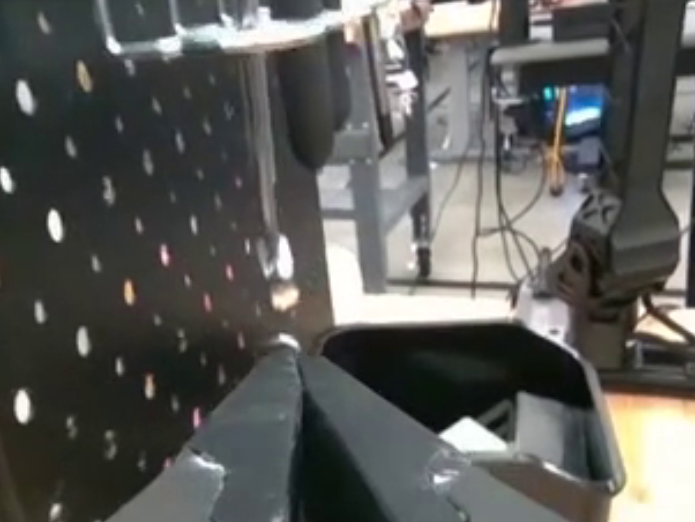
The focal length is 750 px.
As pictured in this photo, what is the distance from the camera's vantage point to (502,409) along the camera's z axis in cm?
34.8

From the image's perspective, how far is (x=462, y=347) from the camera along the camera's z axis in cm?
37.7

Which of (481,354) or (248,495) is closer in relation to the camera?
(248,495)

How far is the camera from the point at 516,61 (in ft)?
3.965

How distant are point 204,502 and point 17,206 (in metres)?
0.087

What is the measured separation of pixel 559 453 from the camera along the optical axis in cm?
31.4

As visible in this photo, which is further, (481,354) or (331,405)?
(481,354)

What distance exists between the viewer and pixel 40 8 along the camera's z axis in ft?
0.451

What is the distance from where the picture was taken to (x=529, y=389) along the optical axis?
368 millimetres

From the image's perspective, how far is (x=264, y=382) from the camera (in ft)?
0.310

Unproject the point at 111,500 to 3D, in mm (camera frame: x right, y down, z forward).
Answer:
(-51, 52, 157)

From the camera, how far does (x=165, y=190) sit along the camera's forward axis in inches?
7.55

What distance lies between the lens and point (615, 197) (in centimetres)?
64.6

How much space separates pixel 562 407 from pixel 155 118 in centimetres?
22.8

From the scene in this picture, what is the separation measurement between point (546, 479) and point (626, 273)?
455 mm

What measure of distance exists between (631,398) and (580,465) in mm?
432

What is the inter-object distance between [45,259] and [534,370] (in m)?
0.276

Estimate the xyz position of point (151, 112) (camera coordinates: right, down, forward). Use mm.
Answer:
(-50, -38, 185)

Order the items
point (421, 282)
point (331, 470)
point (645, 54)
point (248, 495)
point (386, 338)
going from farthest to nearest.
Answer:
point (421, 282) → point (645, 54) → point (386, 338) → point (331, 470) → point (248, 495)

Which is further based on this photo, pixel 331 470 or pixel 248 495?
pixel 331 470

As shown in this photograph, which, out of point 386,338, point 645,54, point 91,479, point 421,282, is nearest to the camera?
point 91,479

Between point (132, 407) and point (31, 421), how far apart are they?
0.132ft

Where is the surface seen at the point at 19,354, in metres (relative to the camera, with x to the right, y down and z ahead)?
(-0.059, 0.017, 0.128)
